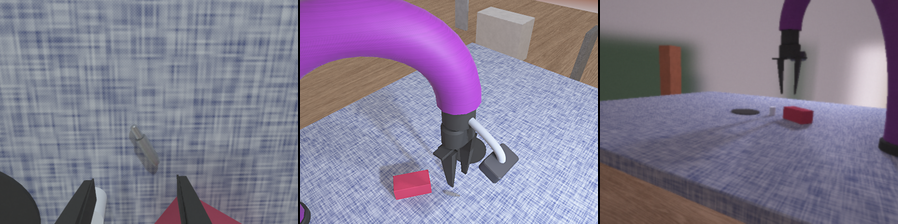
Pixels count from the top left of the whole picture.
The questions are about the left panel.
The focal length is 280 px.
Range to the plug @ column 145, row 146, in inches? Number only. 8.3
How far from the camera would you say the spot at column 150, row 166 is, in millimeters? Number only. 226
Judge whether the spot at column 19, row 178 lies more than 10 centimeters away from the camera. Yes.
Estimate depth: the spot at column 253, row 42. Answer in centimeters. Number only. 19.7
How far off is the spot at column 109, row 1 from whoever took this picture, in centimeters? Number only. 18.4
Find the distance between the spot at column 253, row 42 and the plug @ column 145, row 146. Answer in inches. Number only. 4.2
